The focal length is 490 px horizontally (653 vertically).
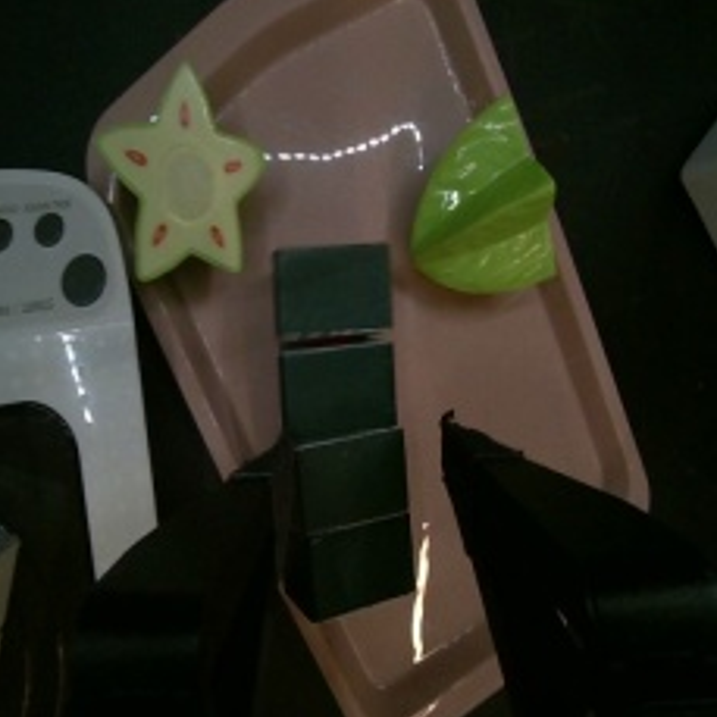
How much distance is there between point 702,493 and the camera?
0.225 metres

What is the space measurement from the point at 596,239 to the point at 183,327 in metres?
0.168

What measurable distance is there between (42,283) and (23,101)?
57 millimetres

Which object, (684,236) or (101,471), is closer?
(101,471)

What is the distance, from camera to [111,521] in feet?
0.484

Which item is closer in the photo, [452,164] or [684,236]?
[452,164]

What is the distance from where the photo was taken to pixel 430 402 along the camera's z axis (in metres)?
0.196

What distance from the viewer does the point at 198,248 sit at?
0.151m

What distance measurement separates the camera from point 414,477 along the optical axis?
196mm

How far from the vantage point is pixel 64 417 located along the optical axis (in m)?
0.144

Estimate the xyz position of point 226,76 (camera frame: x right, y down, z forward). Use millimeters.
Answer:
(-46, -73, 171)

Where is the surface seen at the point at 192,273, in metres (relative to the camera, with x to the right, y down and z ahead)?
(-0.060, -0.023, 0.175)

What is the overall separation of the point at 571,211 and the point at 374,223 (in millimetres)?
84

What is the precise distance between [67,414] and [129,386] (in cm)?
1.9

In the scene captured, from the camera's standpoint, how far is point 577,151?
205 mm

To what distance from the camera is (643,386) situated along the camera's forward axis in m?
0.216

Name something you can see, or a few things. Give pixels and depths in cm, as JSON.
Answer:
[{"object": "star-shaped fruit slice", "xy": [180, 186], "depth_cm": 14.8}, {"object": "green wedge", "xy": [486, 211], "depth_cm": 16.0}, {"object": "pink cutting board", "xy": [558, 411], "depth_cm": 20.6}]
